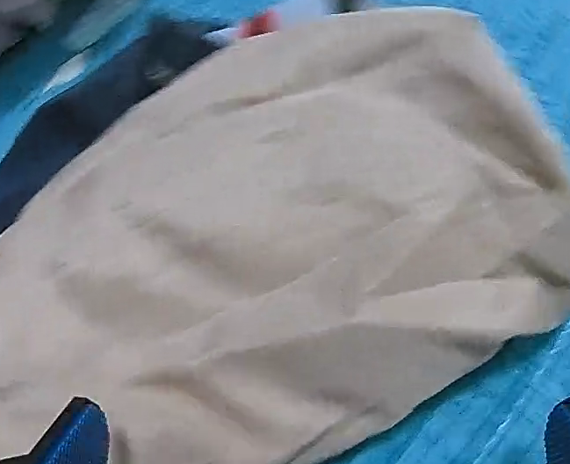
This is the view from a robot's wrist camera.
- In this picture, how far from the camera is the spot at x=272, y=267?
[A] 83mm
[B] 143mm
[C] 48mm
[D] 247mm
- [B] 143mm
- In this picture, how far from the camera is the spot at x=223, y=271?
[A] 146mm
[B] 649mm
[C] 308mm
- [A] 146mm
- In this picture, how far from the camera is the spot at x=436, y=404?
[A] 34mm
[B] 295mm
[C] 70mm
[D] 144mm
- [D] 144mm
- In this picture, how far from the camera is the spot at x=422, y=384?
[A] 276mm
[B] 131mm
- [B] 131mm
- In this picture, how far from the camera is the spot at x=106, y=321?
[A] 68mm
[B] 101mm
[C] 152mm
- [C] 152mm
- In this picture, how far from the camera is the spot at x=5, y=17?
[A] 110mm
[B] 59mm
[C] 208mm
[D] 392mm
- [D] 392mm
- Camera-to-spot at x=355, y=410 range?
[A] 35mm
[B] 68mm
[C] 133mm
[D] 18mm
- [C] 133mm
